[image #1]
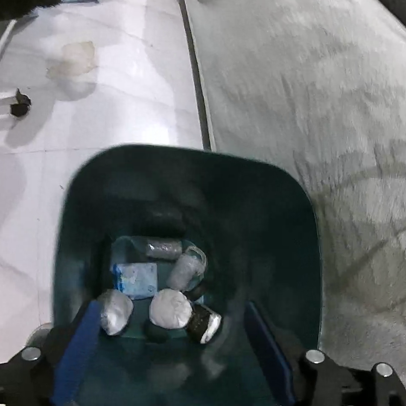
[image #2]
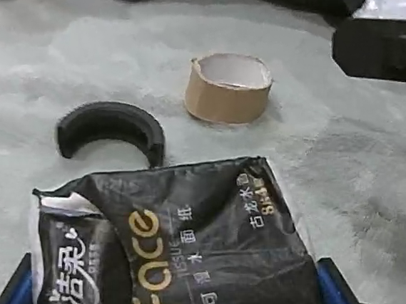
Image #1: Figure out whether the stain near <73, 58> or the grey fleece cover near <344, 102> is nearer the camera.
the grey fleece cover

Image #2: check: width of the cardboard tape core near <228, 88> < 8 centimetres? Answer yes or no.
yes

